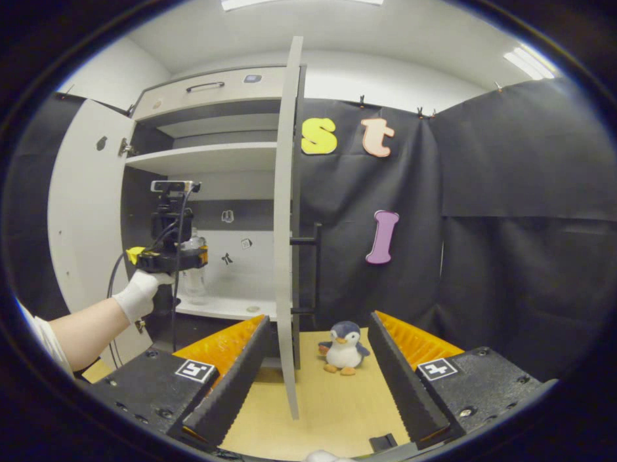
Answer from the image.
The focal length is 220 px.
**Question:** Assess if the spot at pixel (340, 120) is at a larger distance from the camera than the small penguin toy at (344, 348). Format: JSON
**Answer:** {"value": true}

